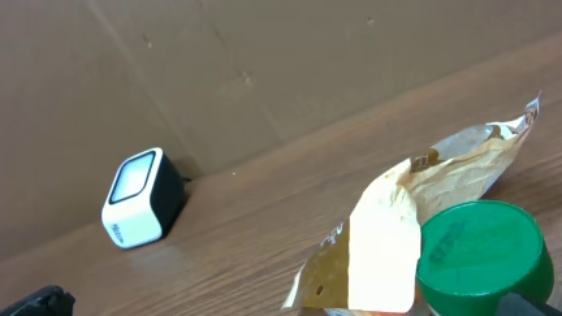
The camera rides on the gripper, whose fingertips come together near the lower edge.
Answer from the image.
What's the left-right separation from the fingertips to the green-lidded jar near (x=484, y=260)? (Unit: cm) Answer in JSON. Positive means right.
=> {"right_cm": 9.0}
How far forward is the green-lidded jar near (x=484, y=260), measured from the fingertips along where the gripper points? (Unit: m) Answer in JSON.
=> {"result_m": 0.091}
